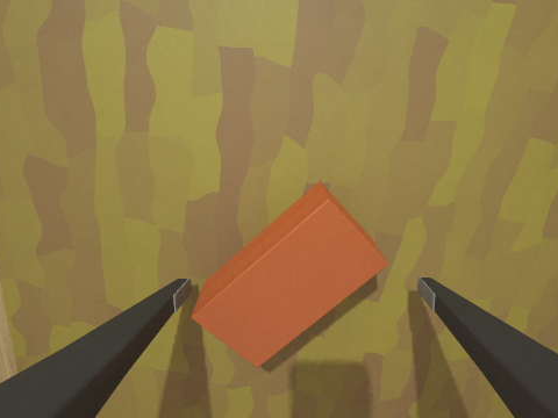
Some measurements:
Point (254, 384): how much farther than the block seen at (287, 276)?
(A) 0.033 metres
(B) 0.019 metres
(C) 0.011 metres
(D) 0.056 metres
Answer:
(D)
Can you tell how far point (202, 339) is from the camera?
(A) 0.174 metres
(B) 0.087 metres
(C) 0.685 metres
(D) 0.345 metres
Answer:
(A)
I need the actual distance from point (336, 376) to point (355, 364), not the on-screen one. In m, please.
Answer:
0.014 metres
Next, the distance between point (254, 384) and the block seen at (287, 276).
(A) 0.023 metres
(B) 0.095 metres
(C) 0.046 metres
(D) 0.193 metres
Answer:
(B)
